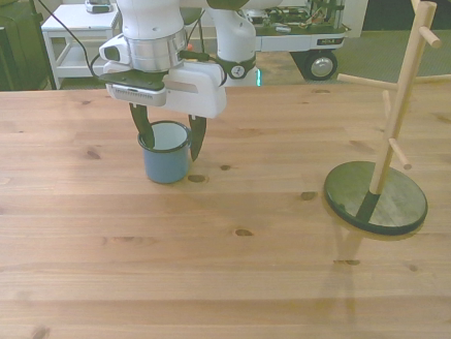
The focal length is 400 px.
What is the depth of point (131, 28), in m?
0.536
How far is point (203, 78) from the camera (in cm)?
55.0
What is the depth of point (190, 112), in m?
0.596
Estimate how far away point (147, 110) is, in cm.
67.8
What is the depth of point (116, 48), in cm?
57.9
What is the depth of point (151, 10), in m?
0.513
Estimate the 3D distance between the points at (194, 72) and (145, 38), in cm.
8.2
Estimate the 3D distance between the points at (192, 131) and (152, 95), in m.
0.084
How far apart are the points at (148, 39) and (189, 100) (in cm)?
10.8
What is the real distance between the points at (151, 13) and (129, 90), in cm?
15.6
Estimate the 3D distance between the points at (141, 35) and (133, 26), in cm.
1.7
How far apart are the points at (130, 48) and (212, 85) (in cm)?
12.4
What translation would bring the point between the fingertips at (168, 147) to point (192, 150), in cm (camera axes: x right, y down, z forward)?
4.0, 0.3, -2.9
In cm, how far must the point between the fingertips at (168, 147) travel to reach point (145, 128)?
5.2
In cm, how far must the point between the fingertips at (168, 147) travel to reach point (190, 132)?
7.6
